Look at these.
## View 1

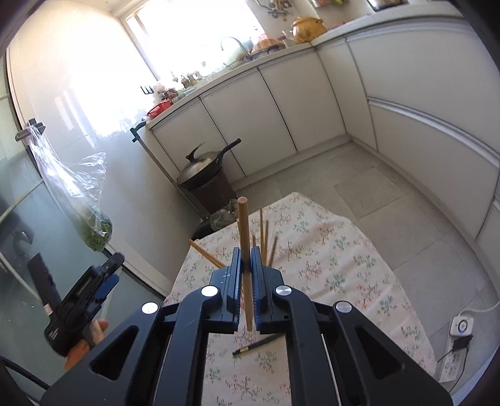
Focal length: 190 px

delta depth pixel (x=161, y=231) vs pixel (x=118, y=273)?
The depth of pixel (x=161, y=231) exceeds that of pixel (x=118, y=273) by 44.6 cm.

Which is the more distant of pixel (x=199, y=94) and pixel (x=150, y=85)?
Of pixel (x=199, y=94) and pixel (x=150, y=85), the one sitting further away is pixel (x=150, y=85).

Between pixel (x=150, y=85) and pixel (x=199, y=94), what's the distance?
The 3D distance between pixel (x=150, y=85) and pixel (x=199, y=94) comes to 74.4 cm.

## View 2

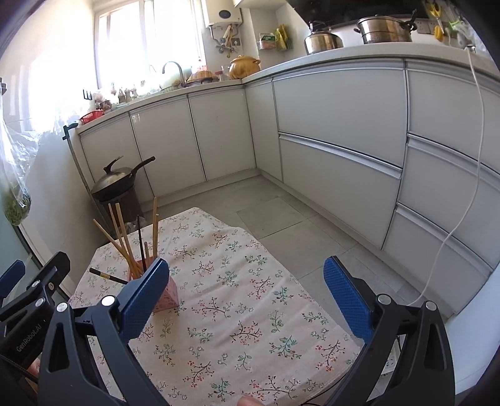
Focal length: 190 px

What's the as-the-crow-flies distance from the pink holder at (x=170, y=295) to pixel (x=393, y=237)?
From the pink holder at (x=170, y=295) to pixel (x=393, y=237) it is 68.4 cm.

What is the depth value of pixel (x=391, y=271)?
Measured from the camera, pixel (x=391, y=271) is 57.9 cm away.

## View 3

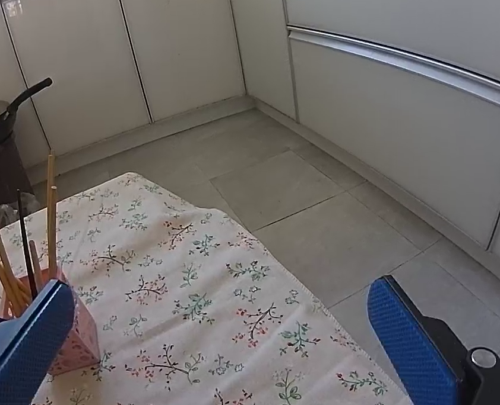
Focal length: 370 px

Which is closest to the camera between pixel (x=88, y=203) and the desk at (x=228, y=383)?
In the comparison between pixel (x=88, y=203) and the desk at (x=228, y=383), the closer to the camera is the desk at (x=228, y=383).

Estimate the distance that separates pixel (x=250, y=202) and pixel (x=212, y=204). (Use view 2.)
In the real scene, pixel (x=250, y=202) and pixel (x=212, y=204) are separated by 25.8 cm, point to point.

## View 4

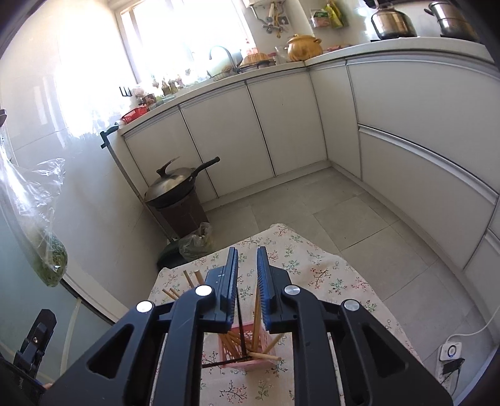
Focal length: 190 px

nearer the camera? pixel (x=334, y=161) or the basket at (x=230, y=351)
From the camera's viewpoint, the closer of pixel (x=334, y=161) and the basket at (x=230, y=351) is the basket at (x=230, y=351).

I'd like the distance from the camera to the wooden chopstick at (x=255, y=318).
The camera is separated from the wooden chopstick at (x=255, y=318) by 26.4 cm.

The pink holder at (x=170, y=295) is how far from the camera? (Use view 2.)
The pink holder at (x=170, y=295) has a depth from the camera of 33.4 cm.

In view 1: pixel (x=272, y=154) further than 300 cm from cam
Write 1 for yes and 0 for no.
0

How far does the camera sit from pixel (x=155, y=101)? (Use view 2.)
The distance between the lens and pixel (x=155, y=101) is 99.4 cm.

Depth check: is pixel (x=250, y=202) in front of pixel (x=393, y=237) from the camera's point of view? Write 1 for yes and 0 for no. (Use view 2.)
0

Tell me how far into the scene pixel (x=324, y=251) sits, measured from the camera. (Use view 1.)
The camera sees pixel (x=324, y=251) at a depth of 43.4 cm.

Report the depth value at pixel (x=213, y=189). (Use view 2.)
From the lens, pixel (x=213, y=189) is about 145.2 cm away.

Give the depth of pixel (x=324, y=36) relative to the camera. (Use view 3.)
Pixel (x=324, y=36) is at a depth of 84.2 cm.

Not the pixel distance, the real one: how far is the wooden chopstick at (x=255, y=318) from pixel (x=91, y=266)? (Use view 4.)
The wooden chopstick at (x=255, y=318) and pixel (x=91, y=266) sit about 60.0 cm from each other.

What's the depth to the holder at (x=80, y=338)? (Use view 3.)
From where the picture was taken, the holder at (x=80, y=338) is about 32.8 cm away.

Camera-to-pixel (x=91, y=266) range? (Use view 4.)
The scene depth at pixel (x=91, y=266) is 48.4 cm.

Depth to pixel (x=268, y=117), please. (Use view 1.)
Relative to the camera, pixel (x=268, y=117) sits at a depth of 111.9 cm.

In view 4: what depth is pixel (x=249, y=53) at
Measured from the camera, pixel (x=249, y=53) is 123.5 cm away.

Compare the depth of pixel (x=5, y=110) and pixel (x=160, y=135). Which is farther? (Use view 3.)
Of pixel (x=5, y=110) and pixel (x=160, y=135), the more distant from the viewpoint is pixel (x=160, y=135).

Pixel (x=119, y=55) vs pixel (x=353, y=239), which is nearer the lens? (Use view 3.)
Out of pixel (x=119, y=55) and pixel (x=353, y=239), closest to the camera is pixel (x=353, y=239).

